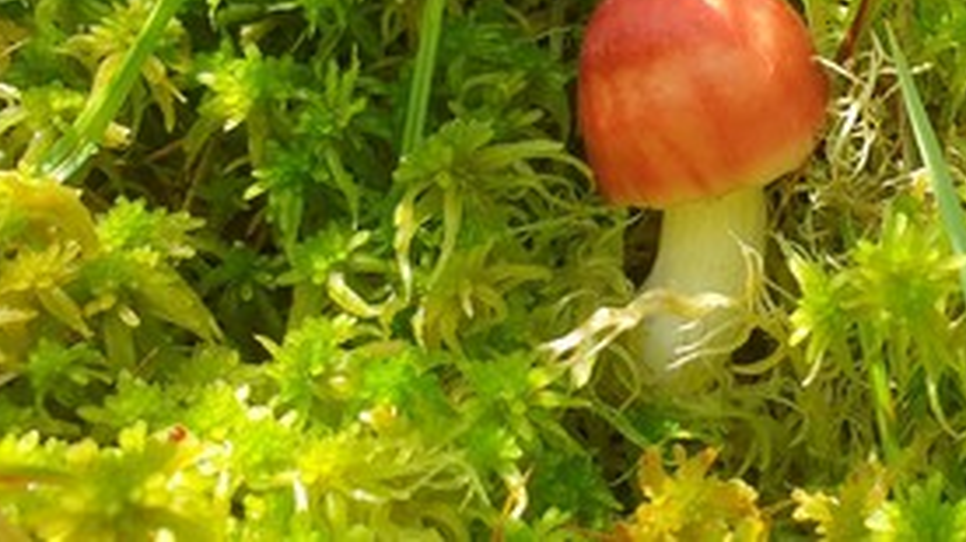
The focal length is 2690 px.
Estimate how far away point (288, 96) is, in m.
0.328
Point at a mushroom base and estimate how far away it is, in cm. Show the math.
Location: (701, 284)
Edges: (663, 382), (743, 190)
Size in the image = √((743 − 663)² + (382 − 190)²) = 208 px
True size ≈ 2.6 cm
Depth = focal length × true size ÷ size in the image = 2690 × 2.6 ÷ 208 = 33.6 cm
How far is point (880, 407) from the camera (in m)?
0.307
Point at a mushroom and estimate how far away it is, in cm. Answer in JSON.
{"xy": [698, 141], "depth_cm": 31.7}
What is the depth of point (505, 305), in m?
0.318
